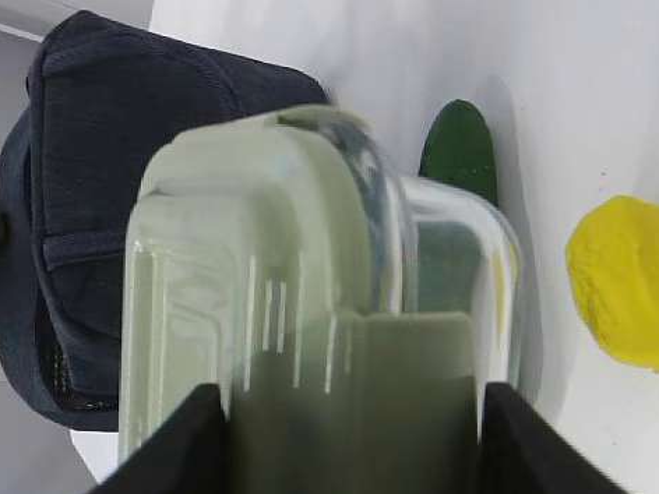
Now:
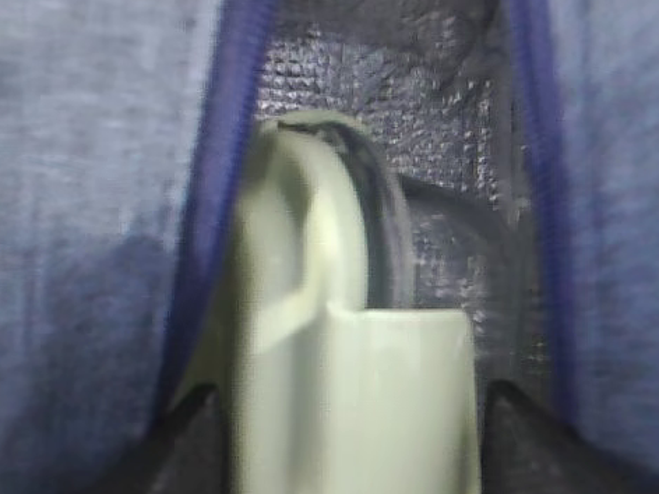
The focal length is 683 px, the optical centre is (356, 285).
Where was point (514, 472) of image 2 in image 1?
on the gripper
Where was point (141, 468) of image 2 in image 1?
on the gripper
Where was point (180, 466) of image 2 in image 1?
on the gripper
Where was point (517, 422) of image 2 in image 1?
on the gripper
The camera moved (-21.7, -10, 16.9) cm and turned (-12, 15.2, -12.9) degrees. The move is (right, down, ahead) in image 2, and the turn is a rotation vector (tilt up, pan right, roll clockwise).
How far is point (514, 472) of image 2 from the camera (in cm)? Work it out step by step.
Match in image 1: it moves with the camera, so can't triangulate
Depth by eye ≈ 9.7 cm
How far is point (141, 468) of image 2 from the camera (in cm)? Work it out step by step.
Match in image 1: it moves with the camera, so can't triangulate
Depth by eye ≈ 8.8 cm
